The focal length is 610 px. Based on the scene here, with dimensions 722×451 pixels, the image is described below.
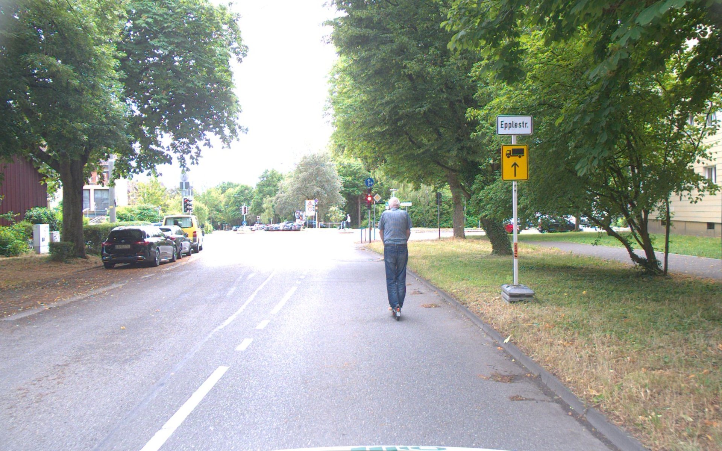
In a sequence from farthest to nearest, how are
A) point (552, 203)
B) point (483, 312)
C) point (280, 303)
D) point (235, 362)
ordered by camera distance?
point (552, 203)
point (280, 303)
point (483, 312)
point (235, 362)

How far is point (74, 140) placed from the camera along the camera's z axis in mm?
14725

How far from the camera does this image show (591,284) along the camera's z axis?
12.2 m

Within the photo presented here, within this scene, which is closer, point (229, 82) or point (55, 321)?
point (55, 321)

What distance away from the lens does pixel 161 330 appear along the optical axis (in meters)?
8.57

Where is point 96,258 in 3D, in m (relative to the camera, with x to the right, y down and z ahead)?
(-10.27, 1.34, 23.03)

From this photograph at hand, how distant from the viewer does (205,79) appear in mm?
19175

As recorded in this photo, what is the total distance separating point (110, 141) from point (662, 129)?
42.0 ft

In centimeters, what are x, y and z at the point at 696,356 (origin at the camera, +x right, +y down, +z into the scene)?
(315, 123, 580)

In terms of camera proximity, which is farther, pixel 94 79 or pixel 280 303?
pixel 94 79

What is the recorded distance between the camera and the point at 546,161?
12449 millimetres

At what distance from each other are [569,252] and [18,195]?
26.8 m

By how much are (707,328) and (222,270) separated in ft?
51.3

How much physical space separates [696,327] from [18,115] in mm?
14003

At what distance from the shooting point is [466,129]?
60.7ft

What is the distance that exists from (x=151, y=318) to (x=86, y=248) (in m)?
14.9

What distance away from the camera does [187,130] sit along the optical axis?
764 inches

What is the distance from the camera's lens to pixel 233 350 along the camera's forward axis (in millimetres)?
7250

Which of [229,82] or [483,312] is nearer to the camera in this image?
[483,312]

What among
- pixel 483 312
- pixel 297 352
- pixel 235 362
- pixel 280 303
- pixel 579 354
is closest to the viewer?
pixel 579 354

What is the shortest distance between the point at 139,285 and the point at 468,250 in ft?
42.0

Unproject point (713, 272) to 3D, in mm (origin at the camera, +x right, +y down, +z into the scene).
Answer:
(7662, 1071, 13434)

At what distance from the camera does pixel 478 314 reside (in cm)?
964
